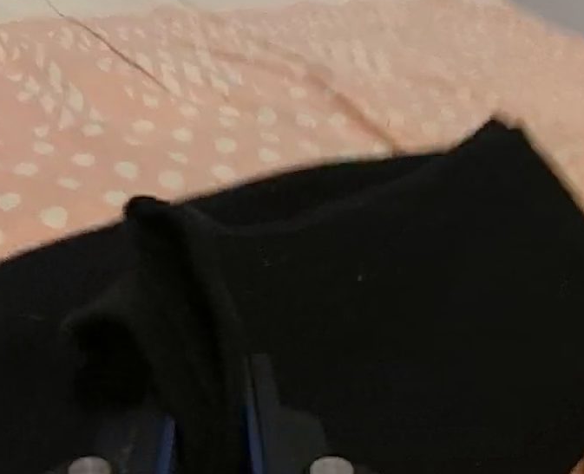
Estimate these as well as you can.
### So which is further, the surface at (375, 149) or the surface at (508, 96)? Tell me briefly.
Farther: the surface at (508, 96)

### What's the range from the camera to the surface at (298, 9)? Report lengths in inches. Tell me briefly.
It's about 16.5 in away.

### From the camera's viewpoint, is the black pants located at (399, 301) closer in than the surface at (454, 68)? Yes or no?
yes

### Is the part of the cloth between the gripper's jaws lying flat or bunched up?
Bunched up.

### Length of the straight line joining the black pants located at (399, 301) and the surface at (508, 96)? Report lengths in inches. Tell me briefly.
It comes to 9.9 in.

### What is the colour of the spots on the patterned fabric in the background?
The spots on the patterned fabric are white.

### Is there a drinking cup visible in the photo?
No, there is not.

